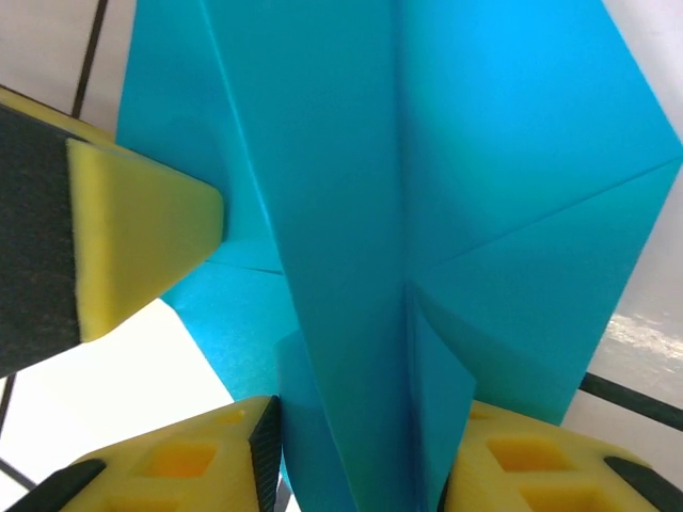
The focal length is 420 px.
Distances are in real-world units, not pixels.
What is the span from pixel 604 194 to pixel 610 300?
21 mm

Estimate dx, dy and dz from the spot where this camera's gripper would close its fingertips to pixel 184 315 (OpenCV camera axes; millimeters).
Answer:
(-44, -20, 20)

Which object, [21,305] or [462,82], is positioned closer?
[21,305]

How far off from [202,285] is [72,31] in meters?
0.09

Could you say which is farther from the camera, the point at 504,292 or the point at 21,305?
the point at 504,292

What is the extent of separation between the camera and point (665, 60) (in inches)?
3.17

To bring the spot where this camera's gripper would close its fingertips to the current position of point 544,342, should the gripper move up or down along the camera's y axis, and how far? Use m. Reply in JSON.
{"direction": "up", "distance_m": 0.017}

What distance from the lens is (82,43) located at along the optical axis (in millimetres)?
125

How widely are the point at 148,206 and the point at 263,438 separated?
0.05m

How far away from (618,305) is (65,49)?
16.4 cm

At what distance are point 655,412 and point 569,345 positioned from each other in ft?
0.07

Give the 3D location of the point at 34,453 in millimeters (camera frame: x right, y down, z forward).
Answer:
(-100, 63, 136)

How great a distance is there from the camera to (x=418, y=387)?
0.283 ft

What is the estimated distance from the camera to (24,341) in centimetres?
6.7

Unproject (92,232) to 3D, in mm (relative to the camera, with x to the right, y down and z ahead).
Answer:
(-40, -5, 68)

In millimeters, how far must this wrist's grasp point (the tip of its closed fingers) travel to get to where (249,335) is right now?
33

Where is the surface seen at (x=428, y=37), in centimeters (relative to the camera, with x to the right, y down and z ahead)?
(1.8, -4.6, 8.6)

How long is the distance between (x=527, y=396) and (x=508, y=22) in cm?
7.6

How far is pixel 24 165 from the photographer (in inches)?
2.39

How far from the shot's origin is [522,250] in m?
0.09

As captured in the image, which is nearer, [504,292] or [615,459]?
[615,459]

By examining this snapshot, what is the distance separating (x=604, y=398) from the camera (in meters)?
0.09

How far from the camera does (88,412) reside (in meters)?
0.13

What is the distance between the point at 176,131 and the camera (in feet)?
0.34

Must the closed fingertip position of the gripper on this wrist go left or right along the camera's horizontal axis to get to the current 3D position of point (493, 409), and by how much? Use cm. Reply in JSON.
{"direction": "right", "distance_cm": 2.7}
